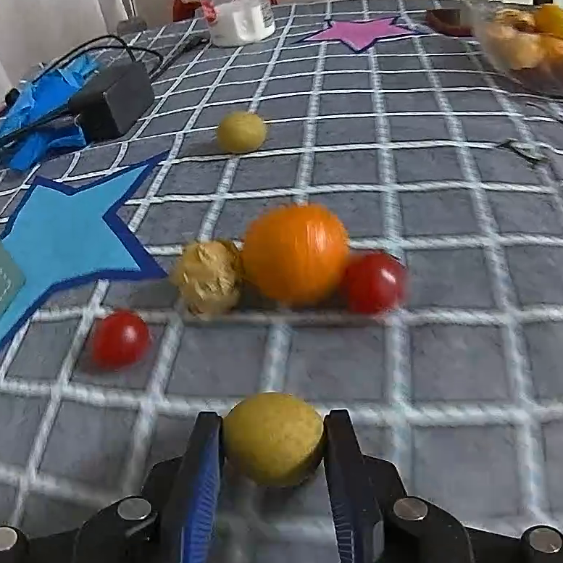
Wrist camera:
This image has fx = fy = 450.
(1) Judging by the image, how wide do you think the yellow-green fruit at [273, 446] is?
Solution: 2.5 centimeters.
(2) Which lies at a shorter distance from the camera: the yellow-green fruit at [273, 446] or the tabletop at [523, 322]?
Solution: The yellow-green fruit.
